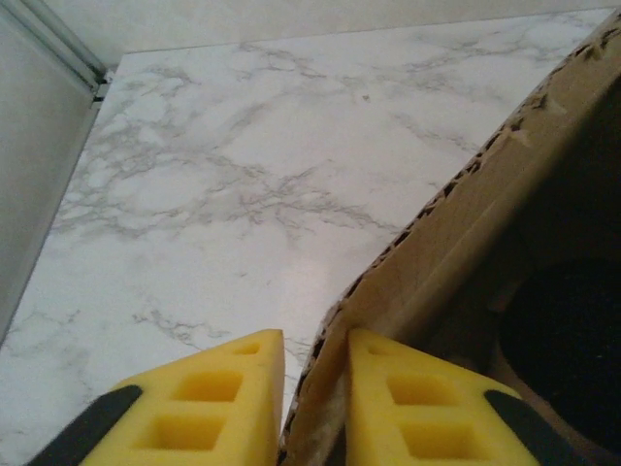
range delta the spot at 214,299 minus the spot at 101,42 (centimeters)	-15.2
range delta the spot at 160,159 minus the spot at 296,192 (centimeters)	5.8
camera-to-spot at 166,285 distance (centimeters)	35.1
